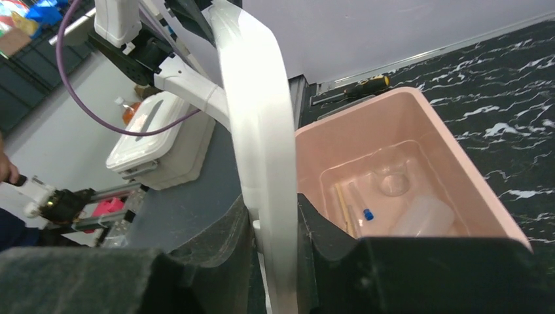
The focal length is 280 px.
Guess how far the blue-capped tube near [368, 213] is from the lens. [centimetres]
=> 47.3 cm.
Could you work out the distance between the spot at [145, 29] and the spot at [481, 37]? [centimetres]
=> 73.8 cm.
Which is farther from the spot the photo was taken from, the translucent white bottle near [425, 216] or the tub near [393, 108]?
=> The tub.
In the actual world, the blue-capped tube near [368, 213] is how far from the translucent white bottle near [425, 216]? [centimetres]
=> 10.4 cm.
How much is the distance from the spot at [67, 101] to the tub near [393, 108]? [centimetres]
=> 255.0 cm.
